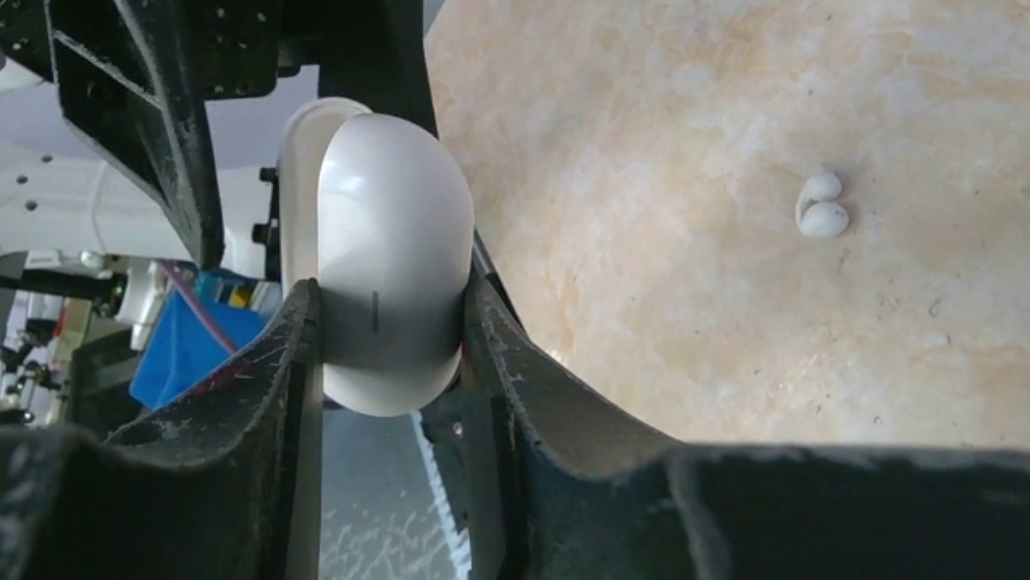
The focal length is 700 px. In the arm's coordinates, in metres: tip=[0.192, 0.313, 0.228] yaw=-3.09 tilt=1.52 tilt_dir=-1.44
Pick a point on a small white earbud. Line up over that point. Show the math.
Small white earbud: at (820, 217)
Going straight down, the gripper lands at: (918, 440)
Gap right in the picture ≈ 0.002 m
Gap up in the picture ≈ 0.087 m
Picture right, in the arm's axes = (cos(yaw), sin(yaw)) = (cos(-3.09), sin(-3.09)) = (-0.999, -0.052)
Picture up, in the arm's axes = (-sin(yaw), cos(yaw)) = (0.052, -0.999)
Move = gap right * picture right + gap up * picture up = 0.002 * (-0.999, -0.052) + 0.087 * (0.052, -0.999) = (0.003, -0.087) m
Target = tip + move = (0.192, 0.313) + (0.003, -0.087) = (0.195, 0.226) m
Length of the move = sqrt(0.003^2 + (-0.087)^2) = 0.087 m
Lined up before the move (within 0.02 m)? 0.087 >= 0.02, so no
